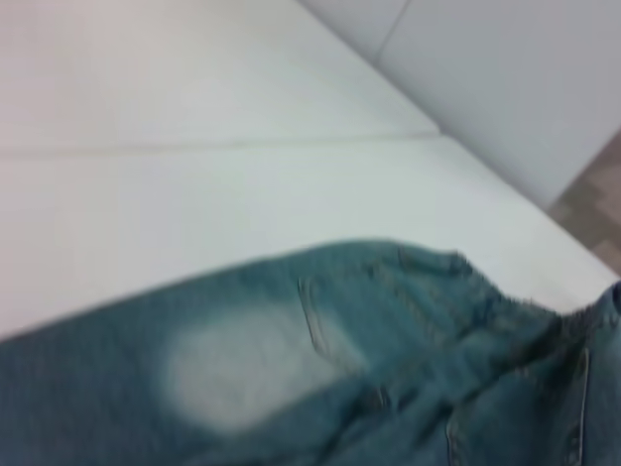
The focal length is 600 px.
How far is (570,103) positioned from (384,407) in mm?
656

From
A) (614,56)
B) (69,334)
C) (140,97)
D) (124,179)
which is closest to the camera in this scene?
(69,334)

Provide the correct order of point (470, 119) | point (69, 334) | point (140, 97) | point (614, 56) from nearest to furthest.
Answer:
point (69, 334)
point (140, 97)
point (614, 56)
point (470, 119)

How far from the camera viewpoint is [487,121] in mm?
943

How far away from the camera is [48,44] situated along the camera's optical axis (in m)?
0.55

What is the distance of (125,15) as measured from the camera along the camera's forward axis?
0.68 metres

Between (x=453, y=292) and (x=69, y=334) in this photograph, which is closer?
(x=69, y=334)

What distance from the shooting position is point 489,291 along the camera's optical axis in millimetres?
583

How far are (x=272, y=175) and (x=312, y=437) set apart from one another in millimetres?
286

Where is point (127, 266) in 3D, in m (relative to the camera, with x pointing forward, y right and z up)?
(0.389, -0.118, -0.021)

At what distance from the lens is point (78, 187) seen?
16.66 inches

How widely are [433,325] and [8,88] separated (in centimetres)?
38.7

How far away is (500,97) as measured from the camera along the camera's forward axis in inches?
36.41

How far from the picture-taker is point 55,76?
51.2 cm

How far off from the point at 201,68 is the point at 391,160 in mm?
249

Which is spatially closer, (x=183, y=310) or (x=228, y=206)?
(x=183, y=310)

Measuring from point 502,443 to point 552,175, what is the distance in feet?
1.88

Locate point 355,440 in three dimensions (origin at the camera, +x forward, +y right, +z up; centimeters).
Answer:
(34.9, 2.6, -12.0)

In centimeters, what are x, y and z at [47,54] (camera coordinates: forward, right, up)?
(53.2, -23.1, 15.7)

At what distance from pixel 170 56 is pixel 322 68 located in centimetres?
28.1

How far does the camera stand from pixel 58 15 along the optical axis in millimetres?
595

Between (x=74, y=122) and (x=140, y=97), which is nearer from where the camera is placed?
(x=74, y=122)

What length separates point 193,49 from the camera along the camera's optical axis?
0.70 metres
